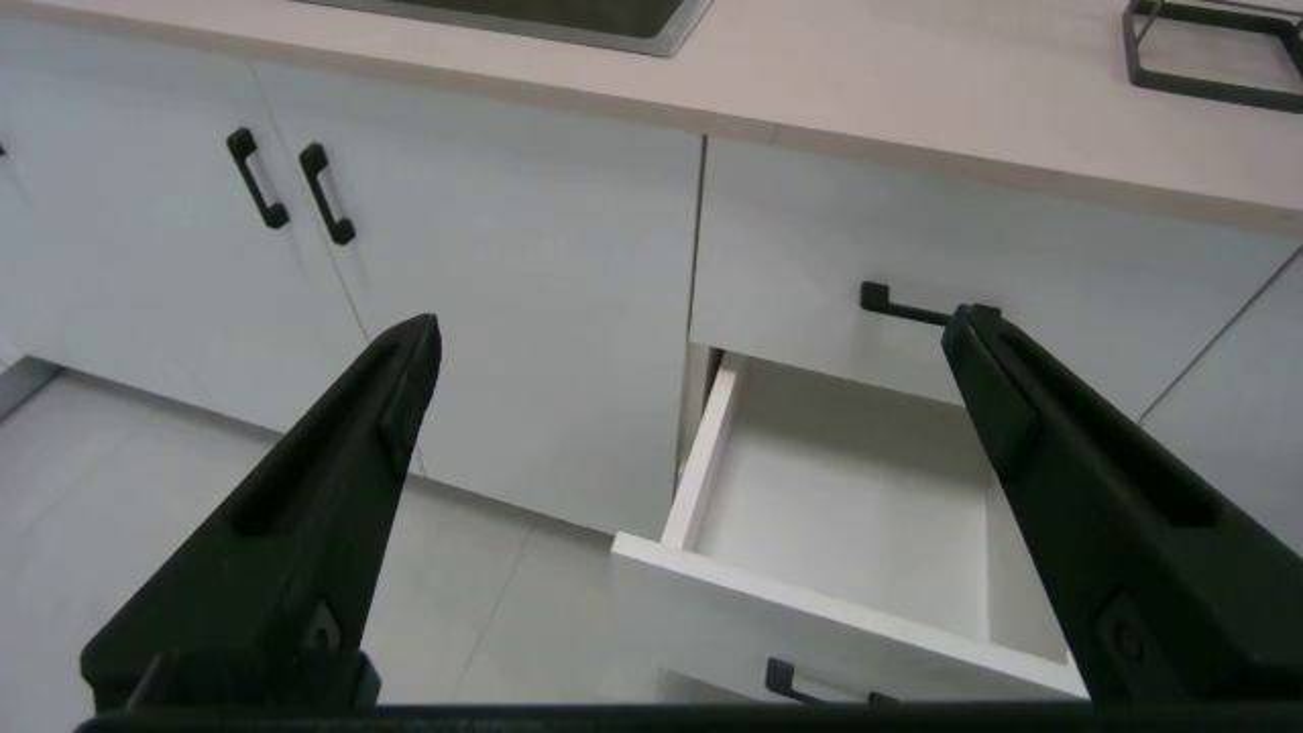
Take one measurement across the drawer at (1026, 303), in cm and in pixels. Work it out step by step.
True size ~ 37.7 cm
Edge pixels: (699, 244), (1212, 337)
Apparent size = sqrt((1212 - 699)**2 + (337 - 244)**2) = 521 px
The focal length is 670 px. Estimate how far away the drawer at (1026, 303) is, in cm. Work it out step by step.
Depth = focal length * true size / apparent size = 670 * 37.7 / 521 = 48.5 cm
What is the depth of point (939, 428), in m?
0.780
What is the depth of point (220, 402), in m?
1.029
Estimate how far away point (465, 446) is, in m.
0.892
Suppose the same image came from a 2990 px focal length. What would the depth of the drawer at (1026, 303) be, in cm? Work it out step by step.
Depth = focal length * true size / apparent size = 2990 * 37.7 / 521 = 216.4 cm
